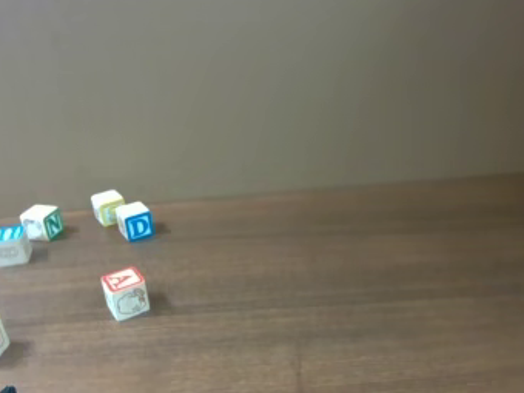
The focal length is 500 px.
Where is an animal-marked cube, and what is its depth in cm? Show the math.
Position in the image: (124, 284)
Edge pixels: (119, 270), (132, 316)
Span in the image = √((132 - 119)² + (316 - 270)²) = 48 px
Physical span ≈ 4.1 cm
Depth = focal length × physical span / span in the image = 500 × 4.1 / 48 = 42.7 cm
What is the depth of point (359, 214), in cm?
57.9
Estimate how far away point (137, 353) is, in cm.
38.7
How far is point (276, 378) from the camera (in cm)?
35.9
